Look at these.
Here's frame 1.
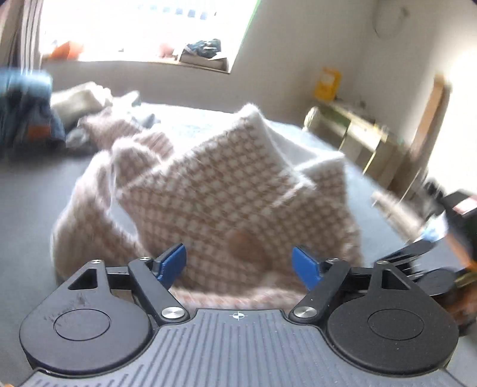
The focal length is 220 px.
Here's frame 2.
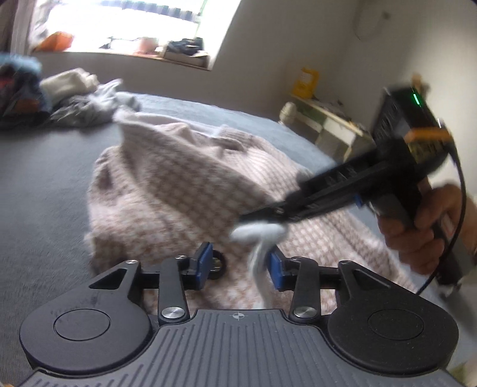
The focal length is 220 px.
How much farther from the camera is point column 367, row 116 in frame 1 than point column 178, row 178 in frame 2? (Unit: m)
1.28 meters
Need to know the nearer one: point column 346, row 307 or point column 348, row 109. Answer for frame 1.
Point column 346, row 307
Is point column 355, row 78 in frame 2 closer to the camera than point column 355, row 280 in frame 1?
No
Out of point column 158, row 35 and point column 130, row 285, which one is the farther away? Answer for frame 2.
Point column 158, row 35
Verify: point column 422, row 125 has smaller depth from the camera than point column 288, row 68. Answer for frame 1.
Yes
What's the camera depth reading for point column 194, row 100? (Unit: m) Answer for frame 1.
About 1.44 meters
